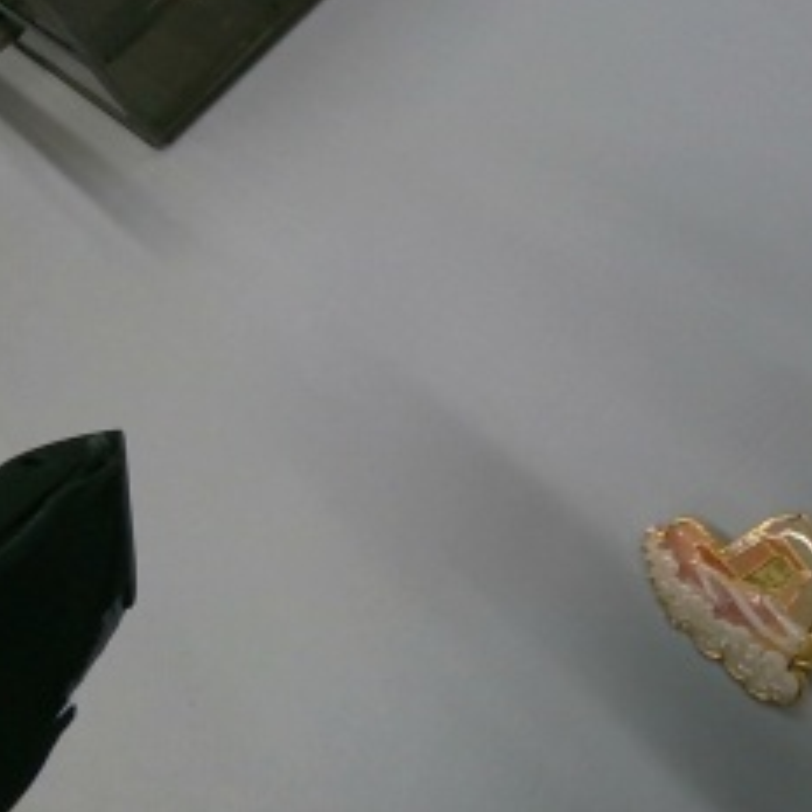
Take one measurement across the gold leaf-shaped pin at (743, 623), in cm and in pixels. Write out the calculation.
Actual size: about 2.8 cm
Opposite edges: (741, 538), (746, 692)
Size in the image = sqrt((746 - 741)^2 + (692 - 538)^2) = 154 px
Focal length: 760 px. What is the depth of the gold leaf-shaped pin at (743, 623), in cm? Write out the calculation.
Distance from the camera = focal length * actual size / size in the image = 760 * 2.8 / 154 = 13.8 cm
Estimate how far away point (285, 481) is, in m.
0.188
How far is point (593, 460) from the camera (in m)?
0.164
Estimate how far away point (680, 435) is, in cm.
16.0
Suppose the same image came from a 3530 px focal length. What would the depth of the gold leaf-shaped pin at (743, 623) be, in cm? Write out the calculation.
Distance from the camera = focal length * actual size / size in the image = 3530 * 2.8 / 154 = 64.2 cm
